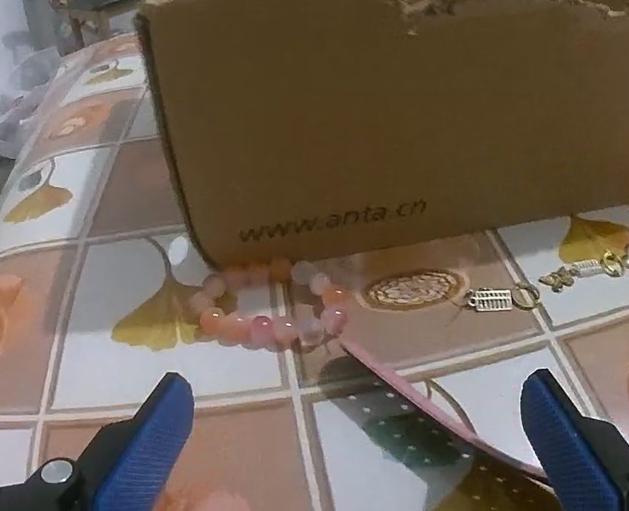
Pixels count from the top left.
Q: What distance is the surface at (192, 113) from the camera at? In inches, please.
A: 5.5 in
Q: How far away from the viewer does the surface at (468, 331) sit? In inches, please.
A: 6.5 in
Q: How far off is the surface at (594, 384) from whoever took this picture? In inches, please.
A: 5.6 in
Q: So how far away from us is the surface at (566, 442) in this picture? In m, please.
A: 0.077 m
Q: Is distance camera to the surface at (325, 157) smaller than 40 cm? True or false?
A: true
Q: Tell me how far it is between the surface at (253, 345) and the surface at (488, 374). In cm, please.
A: 8.6 cm
